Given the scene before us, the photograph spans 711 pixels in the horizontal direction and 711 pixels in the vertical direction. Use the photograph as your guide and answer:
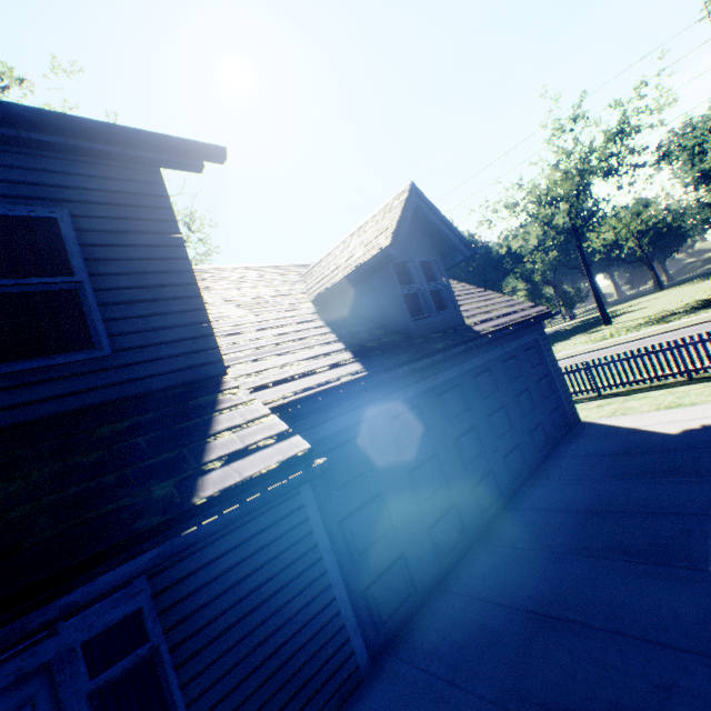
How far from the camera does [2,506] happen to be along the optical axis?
7.68 ft

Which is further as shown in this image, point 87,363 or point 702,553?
point 702,553

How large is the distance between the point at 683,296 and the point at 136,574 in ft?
180

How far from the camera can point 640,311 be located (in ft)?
132

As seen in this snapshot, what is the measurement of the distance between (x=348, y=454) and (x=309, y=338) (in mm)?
2235

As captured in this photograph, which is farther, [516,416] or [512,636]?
[516,416]

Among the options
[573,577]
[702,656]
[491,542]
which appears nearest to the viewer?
[702,656]

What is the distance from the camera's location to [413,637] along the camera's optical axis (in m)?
4.67

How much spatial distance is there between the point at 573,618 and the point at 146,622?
14.8 feet

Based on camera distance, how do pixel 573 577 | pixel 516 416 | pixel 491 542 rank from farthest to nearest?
pixel 516 416, pixel 491 542, pixel 573 577

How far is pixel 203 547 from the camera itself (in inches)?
142

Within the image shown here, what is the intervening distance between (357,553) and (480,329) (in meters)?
5.55

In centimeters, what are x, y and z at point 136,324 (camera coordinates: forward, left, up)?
(379, 234, 33)

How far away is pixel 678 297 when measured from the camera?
41500 millimetres

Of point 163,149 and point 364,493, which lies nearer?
point 163,149

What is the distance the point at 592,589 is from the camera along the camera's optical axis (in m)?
4.41

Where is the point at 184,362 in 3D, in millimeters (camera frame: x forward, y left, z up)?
(4000, 1919, -81)

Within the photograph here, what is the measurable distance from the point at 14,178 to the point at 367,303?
5.64m

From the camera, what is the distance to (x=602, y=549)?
198 inches

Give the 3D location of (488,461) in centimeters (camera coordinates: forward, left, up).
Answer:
(725, -271, -216)

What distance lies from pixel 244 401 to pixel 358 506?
233 cm

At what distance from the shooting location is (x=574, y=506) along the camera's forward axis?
6.35m

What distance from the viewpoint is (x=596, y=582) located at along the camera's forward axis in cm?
449
